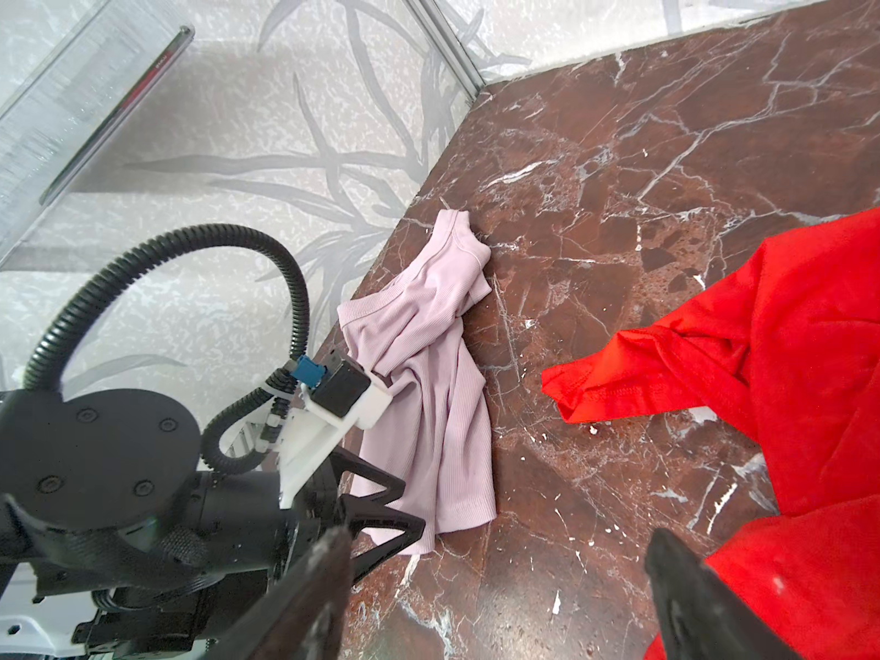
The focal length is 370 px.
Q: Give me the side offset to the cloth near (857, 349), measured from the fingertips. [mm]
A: Right by 200 mm
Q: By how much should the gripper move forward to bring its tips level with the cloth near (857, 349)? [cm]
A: 11.3 cm
